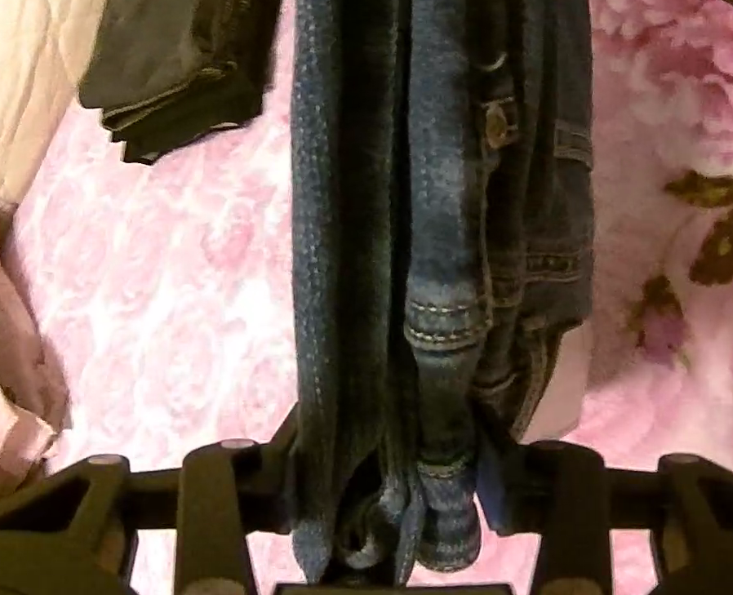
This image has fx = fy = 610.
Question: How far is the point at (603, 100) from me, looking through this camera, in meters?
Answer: 0.311 meters.

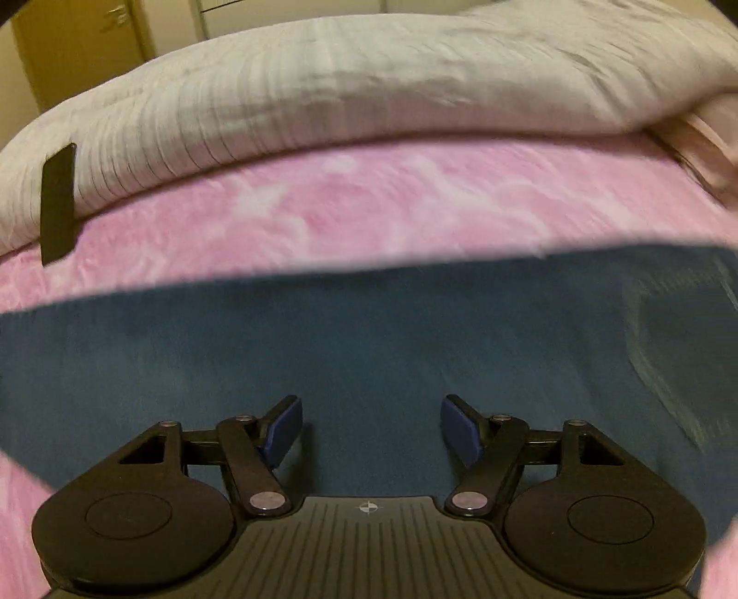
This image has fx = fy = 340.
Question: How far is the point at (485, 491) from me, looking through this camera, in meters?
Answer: 0.061 meters.

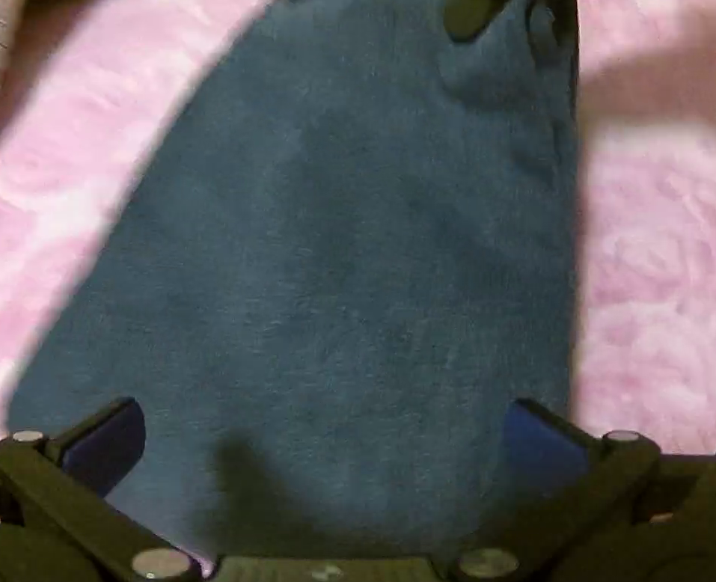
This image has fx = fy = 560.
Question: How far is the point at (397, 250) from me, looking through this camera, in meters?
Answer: 0.250 meters.

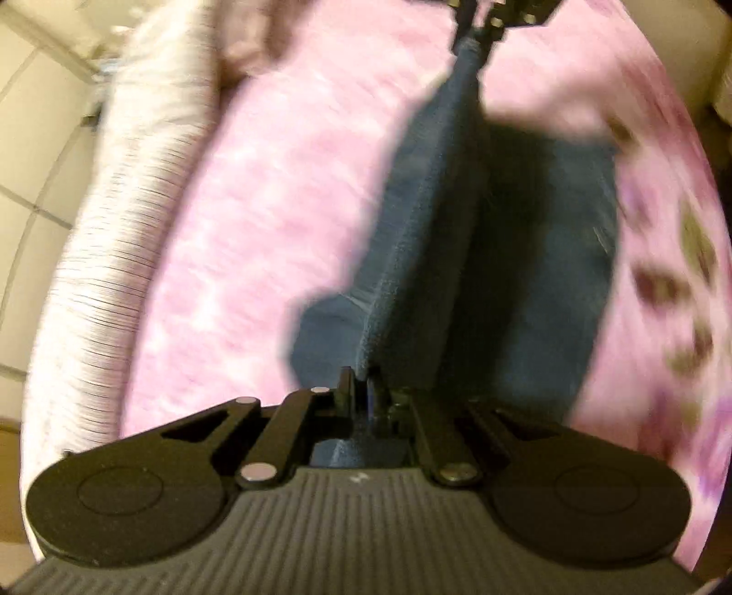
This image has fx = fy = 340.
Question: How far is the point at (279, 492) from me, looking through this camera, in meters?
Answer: 0.057 meters.

